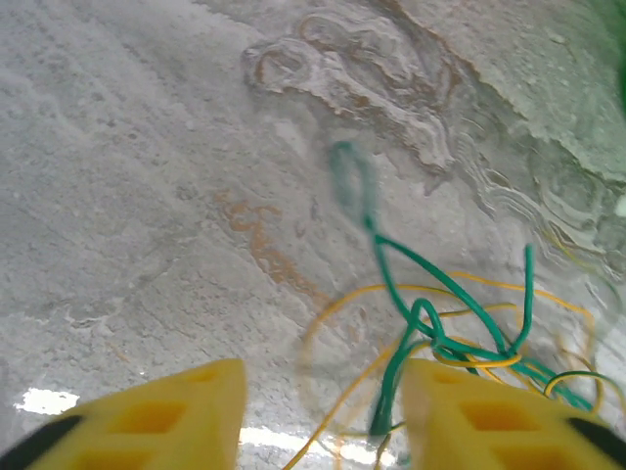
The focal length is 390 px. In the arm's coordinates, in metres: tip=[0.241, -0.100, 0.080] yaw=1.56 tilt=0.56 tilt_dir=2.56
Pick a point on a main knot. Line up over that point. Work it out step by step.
Main knot: at (440, 333)
Where the gripper would land: (269, 324)
Offset right in the image ~ 0.082 m
Offset up in the image ~ -0.009 m
Image right, in the arm's axes = (cos(yaw), sin(yaw)) = (cos(1.56), sin(1.56)) = (0.011, 1.000)
Image up, in the arm's axes = (-sin(yaw), cos(yaw)) = (-1.000, 0.011)
Move = offset right * image right + offset up * image up = 0.082 * (0.011, 1.000) + (-0.009) * (-1.000, 0.011) = (0.010, 0.082) m
Target = tip + move = (0.241, -0.100) + (0.010, 0.082) = (0.251, -0.018) m
Length of the move = sqrt(0.010**2 + 0.082**2) = 0.083 m
Lined up already (within 0.02 m)? 0.083 >= 0.02, so no
